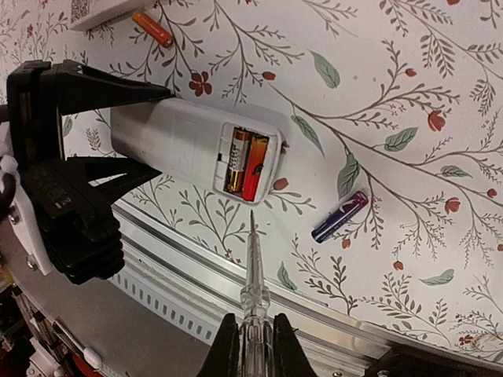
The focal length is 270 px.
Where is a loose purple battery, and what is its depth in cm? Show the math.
Pixel: (339, 217)
Edges: (314, 240), (365, 194)
Size in the image = sqrt((365 - 314)^2 + (240 - 194)^2) = 69 px
Real size ≈ 4.4 cm
Distance from the camera = focal length * real size / size in the image = 270 * 4.4 / 69 = 17.2 cm
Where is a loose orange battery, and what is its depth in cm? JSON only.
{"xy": [152, 27], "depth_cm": 15.9}
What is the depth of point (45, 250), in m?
0.079
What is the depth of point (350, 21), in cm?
13.0
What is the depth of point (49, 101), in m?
0.103
